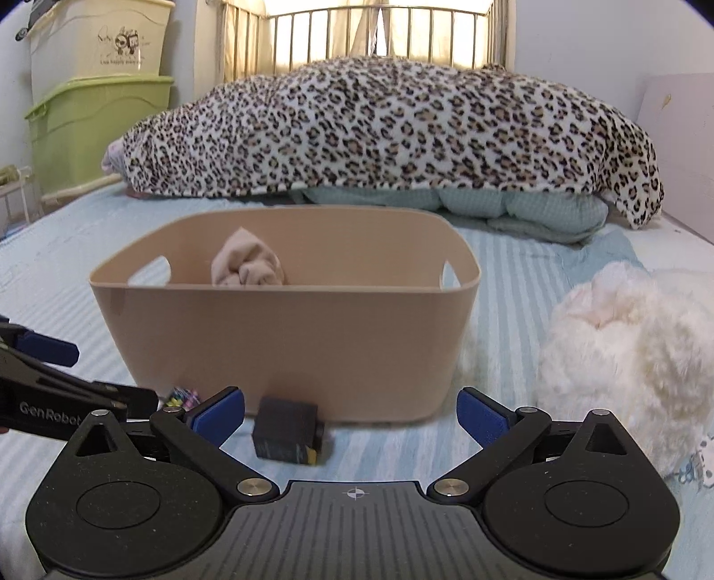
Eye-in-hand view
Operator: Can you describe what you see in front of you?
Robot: An open plastic bin with a crumpled cloth inside sits on a striped bed cover, with a small dark box in front of it, a fluffy item to the right and a patterned blanket behind.
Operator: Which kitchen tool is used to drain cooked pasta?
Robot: A colander
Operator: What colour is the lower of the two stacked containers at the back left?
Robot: The lower container is green.
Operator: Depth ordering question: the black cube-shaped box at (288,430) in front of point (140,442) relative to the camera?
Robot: No
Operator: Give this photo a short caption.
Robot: Open bin on a bed
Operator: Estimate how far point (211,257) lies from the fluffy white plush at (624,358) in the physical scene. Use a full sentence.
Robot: The estimated distance from point (211,257) to the fluffy white plush at (624,358) is 41.8 cm.
